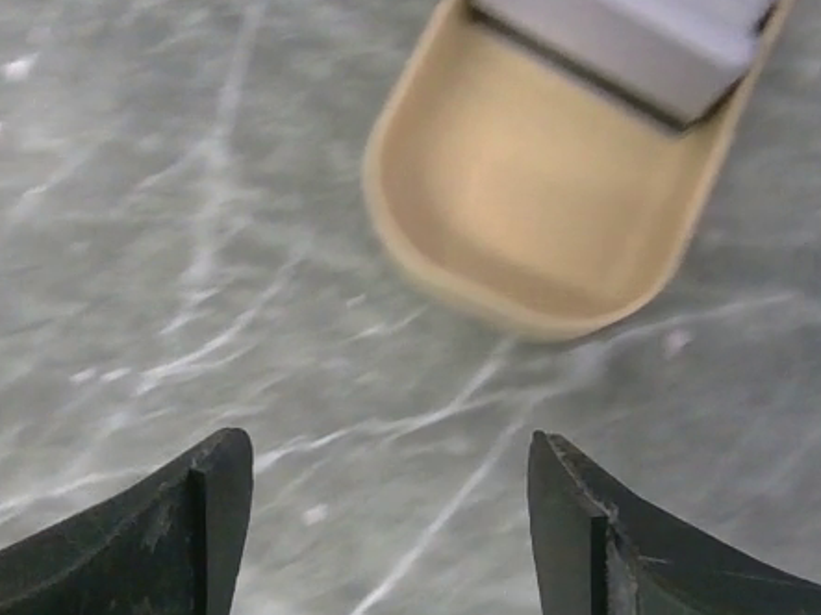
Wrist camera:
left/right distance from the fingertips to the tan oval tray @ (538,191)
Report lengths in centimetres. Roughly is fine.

right by 5 centimetres

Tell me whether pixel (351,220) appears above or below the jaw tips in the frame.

above

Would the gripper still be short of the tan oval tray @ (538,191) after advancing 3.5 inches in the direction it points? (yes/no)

yes

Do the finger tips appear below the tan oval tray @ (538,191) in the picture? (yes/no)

yes

